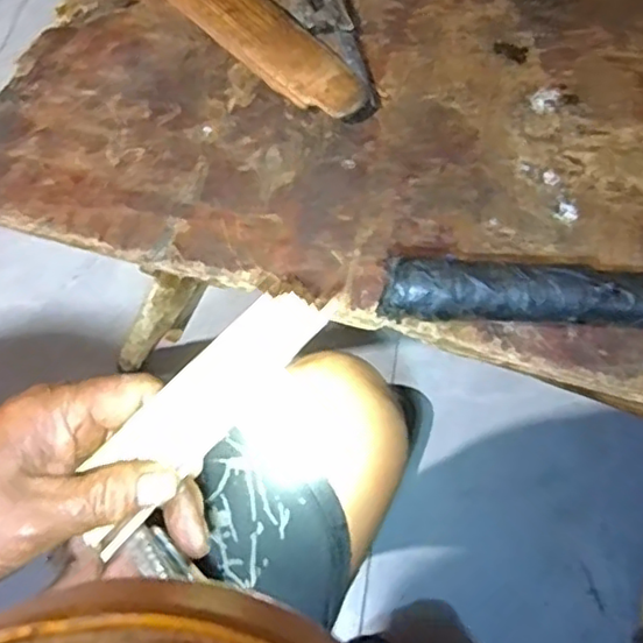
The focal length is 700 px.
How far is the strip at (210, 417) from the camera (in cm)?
32.5
